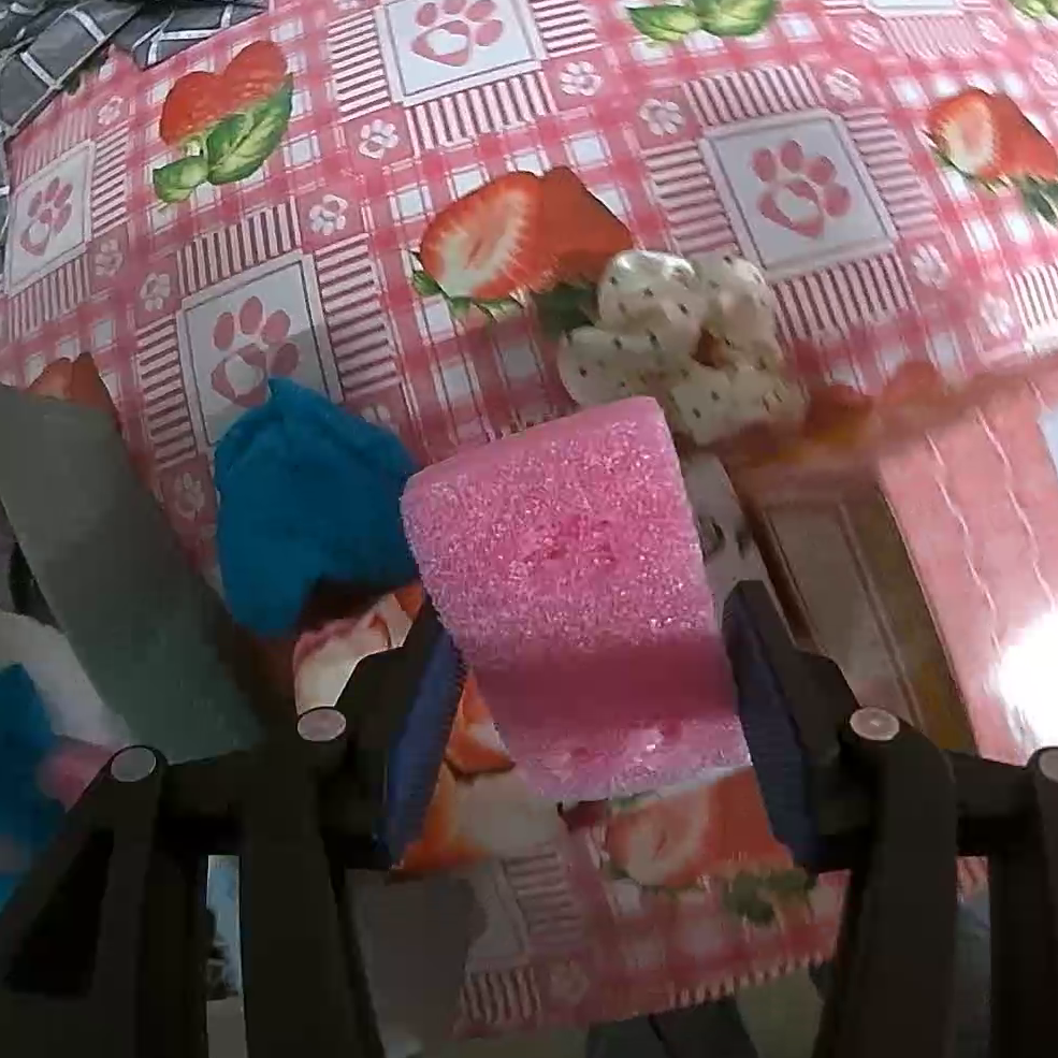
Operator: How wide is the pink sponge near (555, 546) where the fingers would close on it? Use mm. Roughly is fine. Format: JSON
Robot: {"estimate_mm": 41}
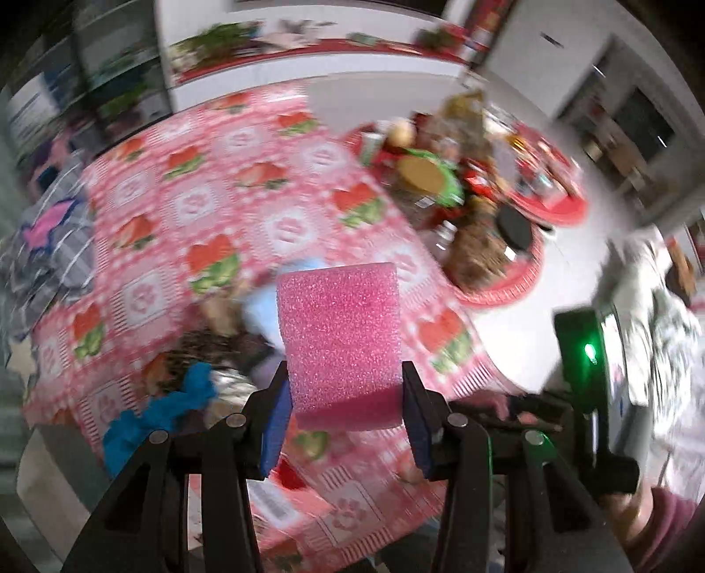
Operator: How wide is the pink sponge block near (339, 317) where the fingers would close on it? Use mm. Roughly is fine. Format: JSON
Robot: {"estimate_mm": 44}
